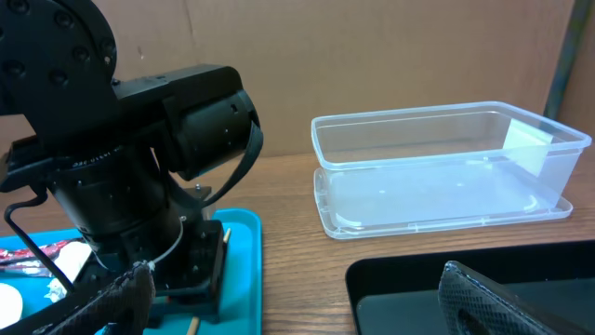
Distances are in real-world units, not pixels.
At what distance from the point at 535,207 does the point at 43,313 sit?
504mm

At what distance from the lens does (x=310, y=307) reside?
0.985 feet

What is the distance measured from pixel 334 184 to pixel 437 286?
0.502 ft

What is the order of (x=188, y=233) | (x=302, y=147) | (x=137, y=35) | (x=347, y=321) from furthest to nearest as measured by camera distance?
(x=302, y=147), (x=137, y=35), (x=347, y=321), (x=188, y=233)

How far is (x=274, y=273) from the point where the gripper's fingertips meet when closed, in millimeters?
268

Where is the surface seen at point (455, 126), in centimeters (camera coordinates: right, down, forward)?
(26.9, -6.7, 50.3)

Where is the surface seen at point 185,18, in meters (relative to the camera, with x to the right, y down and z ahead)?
(-0.191, -0.259, 0.524)

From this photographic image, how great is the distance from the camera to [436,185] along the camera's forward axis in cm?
37.7

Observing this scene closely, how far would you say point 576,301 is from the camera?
276mm

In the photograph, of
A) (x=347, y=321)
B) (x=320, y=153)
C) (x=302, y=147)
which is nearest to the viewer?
(x=347, y=321)

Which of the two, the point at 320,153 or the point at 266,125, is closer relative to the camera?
the point at 320,153

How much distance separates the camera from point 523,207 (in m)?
0.400

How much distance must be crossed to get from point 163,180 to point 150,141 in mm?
30

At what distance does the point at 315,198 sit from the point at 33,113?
0.378 metres

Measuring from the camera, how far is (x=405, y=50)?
0.564 m

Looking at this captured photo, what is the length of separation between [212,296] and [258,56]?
17.91 inches

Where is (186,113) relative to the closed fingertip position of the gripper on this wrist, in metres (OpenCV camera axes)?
(-0.067, -0.067, 0.093)

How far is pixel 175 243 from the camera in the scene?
0.699ft

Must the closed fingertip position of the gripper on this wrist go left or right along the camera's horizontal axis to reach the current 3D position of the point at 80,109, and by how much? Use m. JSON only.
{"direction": "left", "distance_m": 0.101}

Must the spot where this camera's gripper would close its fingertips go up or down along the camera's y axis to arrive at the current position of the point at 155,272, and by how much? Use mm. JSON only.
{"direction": "down", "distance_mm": 39}

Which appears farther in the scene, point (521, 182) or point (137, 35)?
point (137, 35)

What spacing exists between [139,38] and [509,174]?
61.9 cm

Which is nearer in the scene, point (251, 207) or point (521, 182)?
point (521, 182)

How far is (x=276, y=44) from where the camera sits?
0.550 meters

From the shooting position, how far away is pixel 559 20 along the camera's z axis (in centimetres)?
54.8

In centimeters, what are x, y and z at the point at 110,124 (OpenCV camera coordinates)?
(-9.4, -2.1, 15.2)

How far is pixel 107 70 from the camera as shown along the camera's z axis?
0.146 metres
